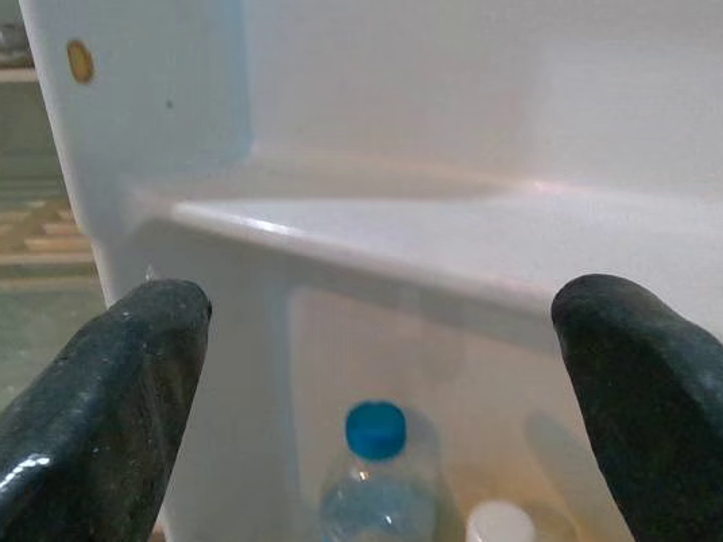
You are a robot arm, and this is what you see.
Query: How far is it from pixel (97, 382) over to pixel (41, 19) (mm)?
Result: 185 millimeters
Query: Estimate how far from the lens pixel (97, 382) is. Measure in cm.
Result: 6.2 centimeters
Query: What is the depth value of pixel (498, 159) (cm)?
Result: 19.9 centimeters
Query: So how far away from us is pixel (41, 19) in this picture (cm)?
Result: 19.2 centimeters
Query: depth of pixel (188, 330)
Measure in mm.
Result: 85 millimeters
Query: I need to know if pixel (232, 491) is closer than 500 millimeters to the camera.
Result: Yes
